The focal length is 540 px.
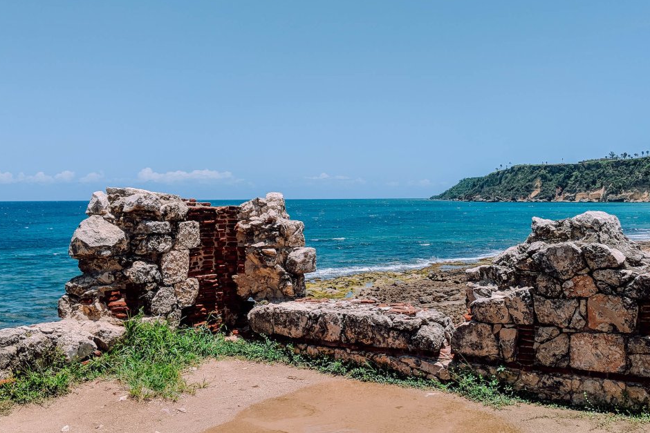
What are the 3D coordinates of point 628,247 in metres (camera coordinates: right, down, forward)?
(3.83, 0.40, 6.53)

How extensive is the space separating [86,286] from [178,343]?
1689 millimetres

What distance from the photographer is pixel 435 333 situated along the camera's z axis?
7.53 metres

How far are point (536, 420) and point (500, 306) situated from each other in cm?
140

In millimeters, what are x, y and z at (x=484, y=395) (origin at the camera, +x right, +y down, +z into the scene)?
(2043, 2292, 6804)

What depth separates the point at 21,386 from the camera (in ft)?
22.3

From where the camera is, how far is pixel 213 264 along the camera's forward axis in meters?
10.3

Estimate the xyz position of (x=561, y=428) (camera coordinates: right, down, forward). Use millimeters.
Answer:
(2640, 2373, 5897)

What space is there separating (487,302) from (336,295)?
1535cm

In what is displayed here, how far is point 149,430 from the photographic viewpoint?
615 cm

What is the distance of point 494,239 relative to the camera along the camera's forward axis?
164ft

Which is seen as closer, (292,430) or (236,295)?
(292,430)

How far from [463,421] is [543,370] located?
4.30ft

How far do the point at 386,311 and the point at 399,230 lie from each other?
57.2 metres

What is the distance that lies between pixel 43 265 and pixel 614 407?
118 ft

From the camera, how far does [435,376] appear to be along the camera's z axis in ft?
24.2

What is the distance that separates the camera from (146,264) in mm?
9230

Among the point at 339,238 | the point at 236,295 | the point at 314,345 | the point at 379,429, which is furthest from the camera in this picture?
the point at 339,238

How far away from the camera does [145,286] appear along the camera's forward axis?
9.26 metres

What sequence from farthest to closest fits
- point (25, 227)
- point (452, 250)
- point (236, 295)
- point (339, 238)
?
1. point (25, 227)
2. point (339, 238)
3. point (452, 250)
4. point (236, 295)

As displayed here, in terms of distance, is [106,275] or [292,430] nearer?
[292,430]

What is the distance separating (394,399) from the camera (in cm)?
696
